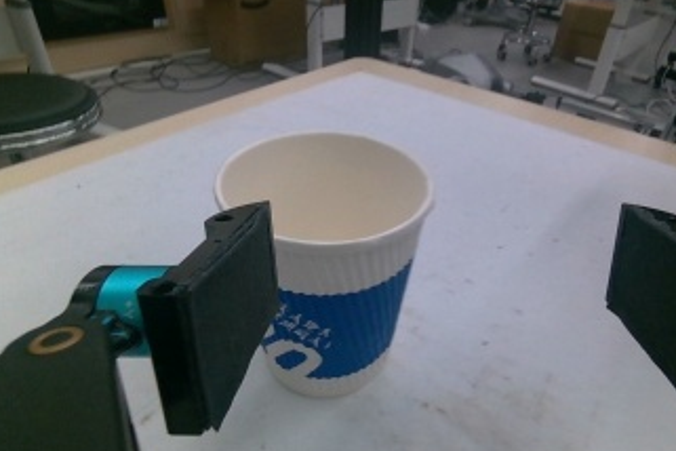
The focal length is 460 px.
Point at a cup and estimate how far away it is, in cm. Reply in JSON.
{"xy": [325, 260], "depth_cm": 13.7}
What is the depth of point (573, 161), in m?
0.41
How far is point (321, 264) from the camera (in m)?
0.14
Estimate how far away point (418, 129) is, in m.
0.43
